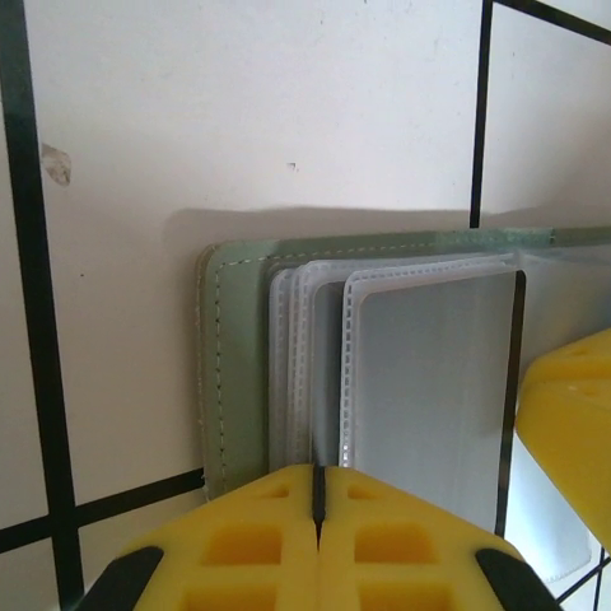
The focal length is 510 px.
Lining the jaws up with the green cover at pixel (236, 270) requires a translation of 1.5 cm left and 3.9 cm up.
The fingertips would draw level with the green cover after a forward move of 1.3 cm.
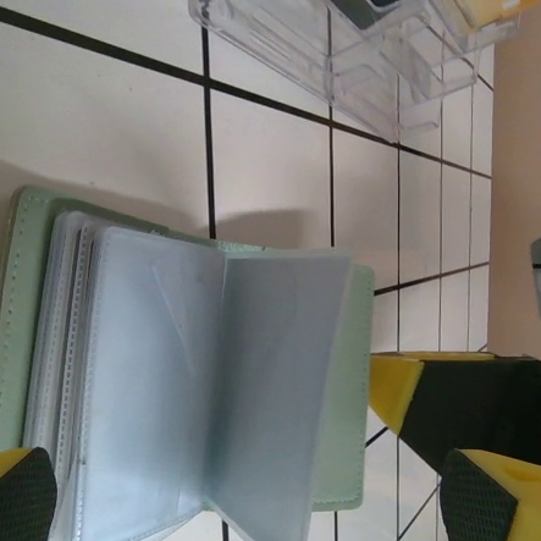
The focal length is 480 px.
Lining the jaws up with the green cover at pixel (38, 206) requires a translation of 5.9 cm left and 3.4 cm up.
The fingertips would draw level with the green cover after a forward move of 6.4 cm.
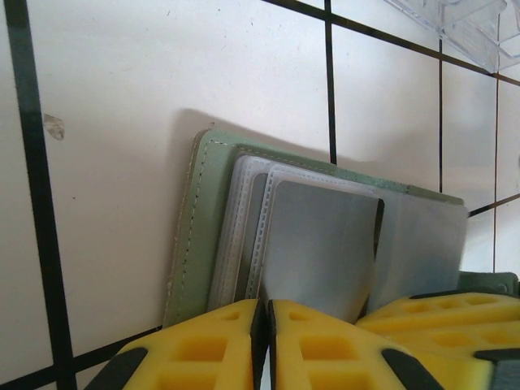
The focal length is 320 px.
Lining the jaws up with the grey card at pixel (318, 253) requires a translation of 1.8 cm right and 0.9 cm up.
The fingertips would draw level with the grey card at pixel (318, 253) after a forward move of 1.7 cm.
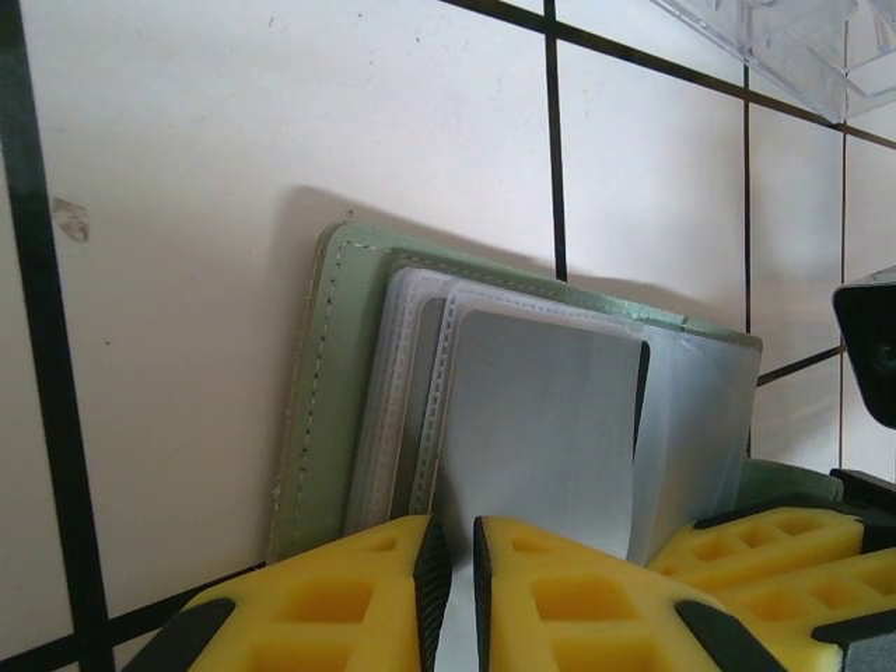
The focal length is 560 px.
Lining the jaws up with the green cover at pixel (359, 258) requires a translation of 1.5 cm left and 4.5 cm up.
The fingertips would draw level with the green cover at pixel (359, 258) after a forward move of 1.6 cm.
